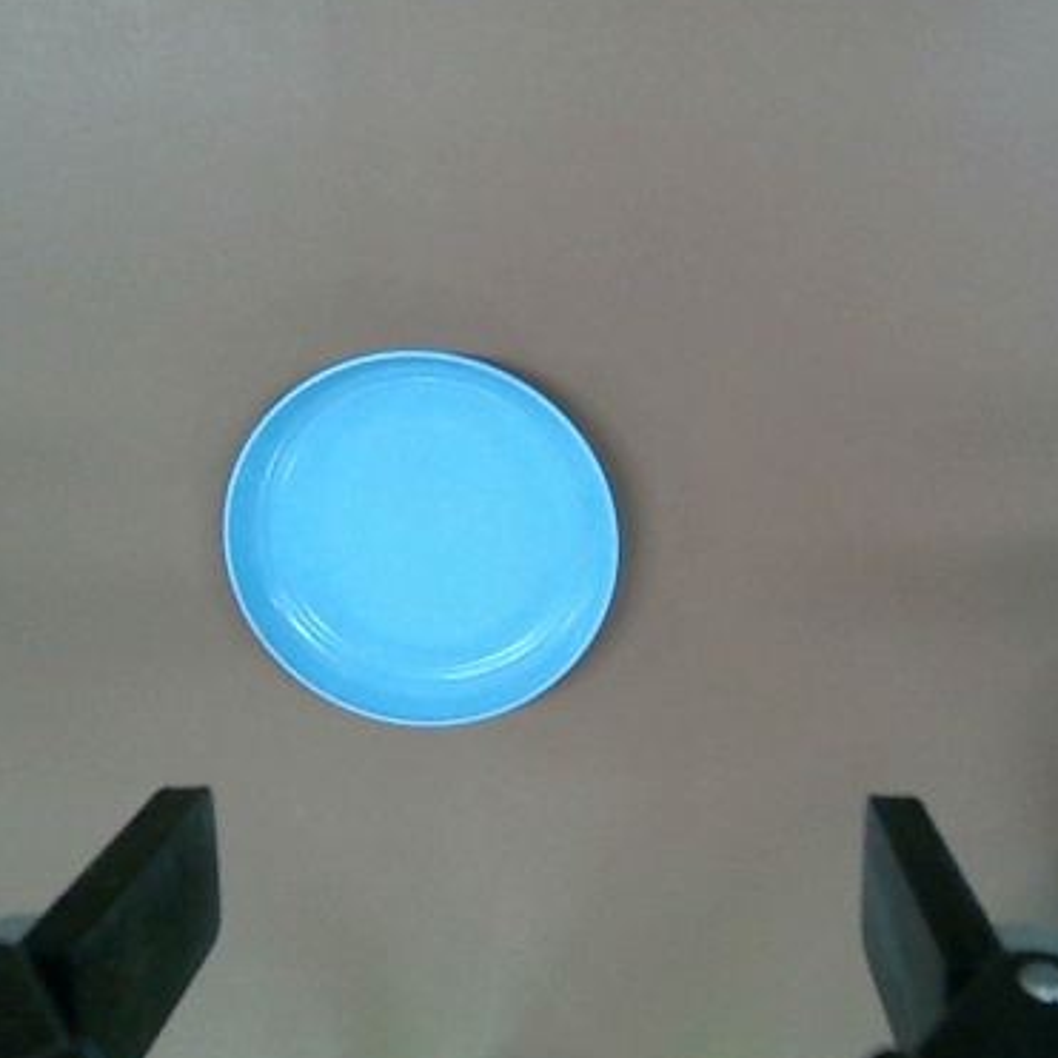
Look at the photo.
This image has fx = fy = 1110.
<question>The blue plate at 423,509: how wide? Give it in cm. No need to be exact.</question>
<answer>approx. 20 cm</answer>
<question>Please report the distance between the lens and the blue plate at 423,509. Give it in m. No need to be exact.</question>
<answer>approx. 0.57 m</answer>
